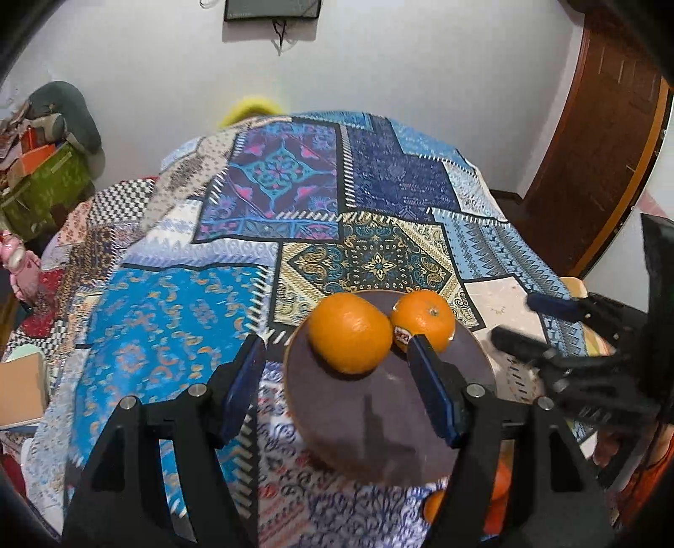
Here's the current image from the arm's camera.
- pixel 297,190 depth from viewpoint: 14.6 inches
- camera distance difference pixel 214,332 vs pixel 228,407: 6.1 inches
- distance camera to pixel 283,79: 36.8 inches
- farther of pixel 425,296 and pixel 282,462: pixel 425,296
- depth reading for pixel 526,415: 2.1 inches
